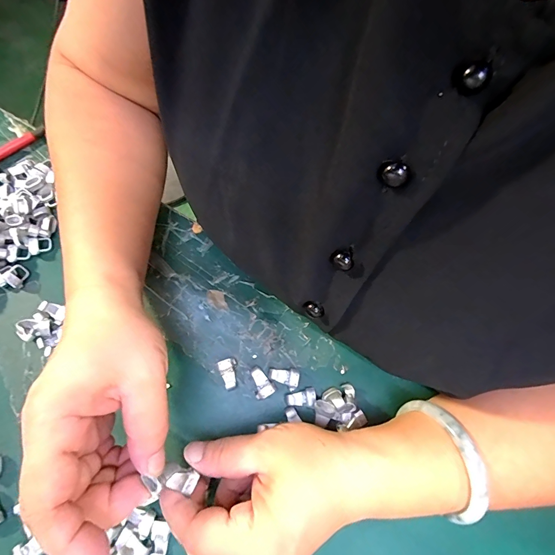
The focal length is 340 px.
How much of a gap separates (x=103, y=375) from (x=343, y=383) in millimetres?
174

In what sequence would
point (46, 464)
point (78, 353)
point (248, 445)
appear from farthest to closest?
point (248, 445) → point (78, 353) → point (46, 464)

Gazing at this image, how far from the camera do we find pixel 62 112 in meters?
0.239

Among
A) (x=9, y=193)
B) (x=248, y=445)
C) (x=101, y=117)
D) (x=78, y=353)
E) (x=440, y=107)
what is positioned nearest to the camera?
(x=440, y=107)

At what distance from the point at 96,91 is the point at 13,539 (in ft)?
1.026

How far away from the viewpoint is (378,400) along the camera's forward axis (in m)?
0.270

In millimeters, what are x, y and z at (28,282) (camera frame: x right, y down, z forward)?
(-205, 4, 274)

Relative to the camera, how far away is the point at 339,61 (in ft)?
0.425

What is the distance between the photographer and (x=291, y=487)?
188mm

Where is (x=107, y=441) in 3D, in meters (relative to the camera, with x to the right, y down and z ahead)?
(-0.104, 0.099, 0.209)

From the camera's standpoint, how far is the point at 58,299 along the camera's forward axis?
0.272 m

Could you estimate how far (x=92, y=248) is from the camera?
0.207 meters

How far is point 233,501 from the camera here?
8.82 inches

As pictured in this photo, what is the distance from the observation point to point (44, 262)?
0.923 ft

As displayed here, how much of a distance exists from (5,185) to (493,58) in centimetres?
35.7

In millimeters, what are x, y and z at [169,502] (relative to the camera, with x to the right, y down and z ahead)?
(-61, 126, 196)

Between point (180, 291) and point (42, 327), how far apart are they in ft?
0.339

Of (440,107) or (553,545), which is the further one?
(553,545)

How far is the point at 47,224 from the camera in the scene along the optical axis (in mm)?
283

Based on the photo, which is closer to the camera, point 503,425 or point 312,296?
point 312,296

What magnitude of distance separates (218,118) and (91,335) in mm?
130

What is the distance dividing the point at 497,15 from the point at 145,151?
0.228 meters
